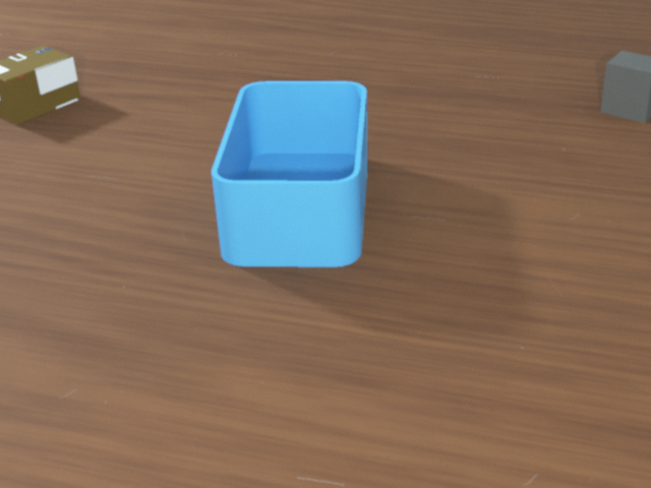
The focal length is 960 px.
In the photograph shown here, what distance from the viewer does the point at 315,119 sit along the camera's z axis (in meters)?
0.691

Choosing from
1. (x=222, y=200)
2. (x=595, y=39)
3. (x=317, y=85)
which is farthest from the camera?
(x=595, y=39)

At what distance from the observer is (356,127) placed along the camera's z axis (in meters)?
0.689

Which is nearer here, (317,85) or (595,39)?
(317,85)

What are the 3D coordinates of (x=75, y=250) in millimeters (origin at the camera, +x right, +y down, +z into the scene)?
(-158, 4, 615)

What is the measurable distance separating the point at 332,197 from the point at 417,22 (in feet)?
1.393

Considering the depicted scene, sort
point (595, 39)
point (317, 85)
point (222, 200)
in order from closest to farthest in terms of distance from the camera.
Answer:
point (222, 200) → point (317, 85) → point (595, 39)

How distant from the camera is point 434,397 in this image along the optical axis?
1.597 ft

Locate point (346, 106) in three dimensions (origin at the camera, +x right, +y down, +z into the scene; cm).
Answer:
(1.5, -9.8, 68.4)

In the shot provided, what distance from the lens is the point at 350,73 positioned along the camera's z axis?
835 mm

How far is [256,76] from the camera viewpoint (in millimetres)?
836

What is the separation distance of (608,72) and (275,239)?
12.55 inches

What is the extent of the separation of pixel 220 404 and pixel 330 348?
0.069 metres

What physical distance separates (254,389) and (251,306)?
0.072 meters

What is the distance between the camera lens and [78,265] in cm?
60.0

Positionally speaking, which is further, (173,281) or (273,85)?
(273,85)

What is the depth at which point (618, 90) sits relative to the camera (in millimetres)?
736

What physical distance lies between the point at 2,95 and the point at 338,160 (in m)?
0.276

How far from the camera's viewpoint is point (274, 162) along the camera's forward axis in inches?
27.46

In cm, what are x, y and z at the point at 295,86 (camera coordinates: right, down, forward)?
(-2.1, -11.0, 67.9)

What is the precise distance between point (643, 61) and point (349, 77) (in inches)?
9.55

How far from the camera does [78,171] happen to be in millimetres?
703

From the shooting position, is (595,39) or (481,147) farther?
(595,39)
